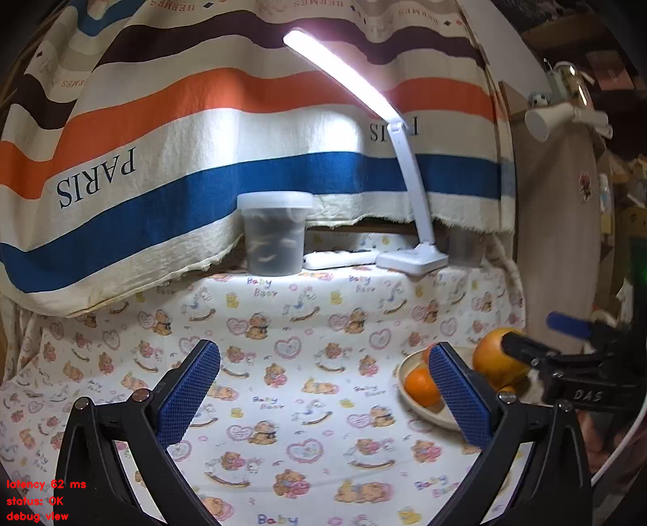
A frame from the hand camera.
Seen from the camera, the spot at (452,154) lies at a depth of thirty-two centimetres.
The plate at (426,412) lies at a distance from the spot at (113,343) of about forty-one centimetres.
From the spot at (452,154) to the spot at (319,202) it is twenty-three centimetres.
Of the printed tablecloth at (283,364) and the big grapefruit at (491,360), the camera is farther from the printed tablecloth.
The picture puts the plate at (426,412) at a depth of twenty-one centimetres.
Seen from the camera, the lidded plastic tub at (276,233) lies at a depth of thirty centimetres.
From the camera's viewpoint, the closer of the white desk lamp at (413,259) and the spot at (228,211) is the spot at (228,211).
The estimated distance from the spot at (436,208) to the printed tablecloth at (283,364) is thirty-four centimetres.
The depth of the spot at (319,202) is thirty-six centimetres.
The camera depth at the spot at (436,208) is thirty-seven centimetres.
